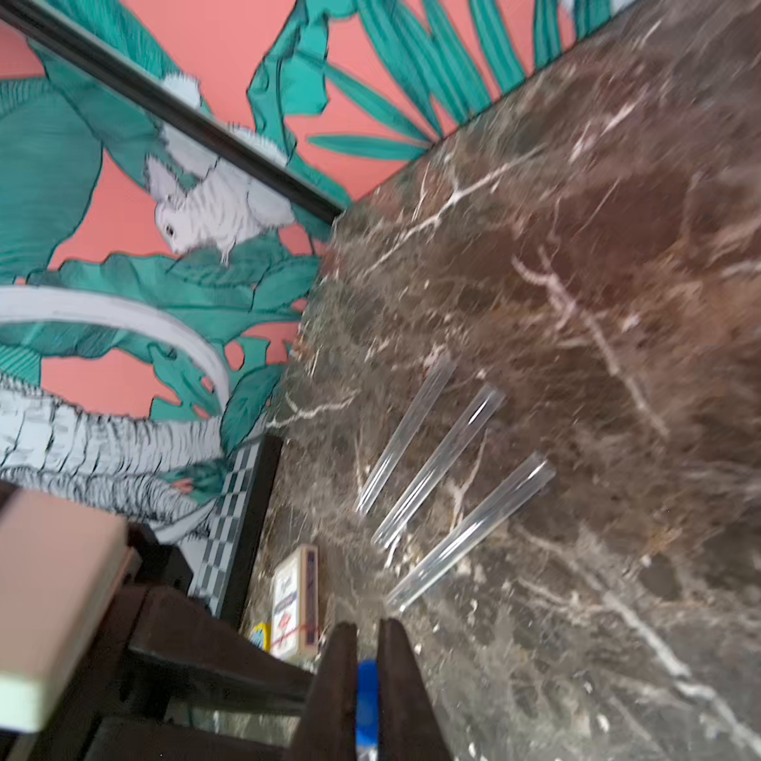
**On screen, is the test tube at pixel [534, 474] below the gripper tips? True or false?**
False.

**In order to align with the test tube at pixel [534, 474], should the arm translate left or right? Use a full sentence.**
With respect to the fingers, the test tube at pixel [534, 474] is located on the right.

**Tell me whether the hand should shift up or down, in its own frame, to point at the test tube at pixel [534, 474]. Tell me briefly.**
You'd move down.

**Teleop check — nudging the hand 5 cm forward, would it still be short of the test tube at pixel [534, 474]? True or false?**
true

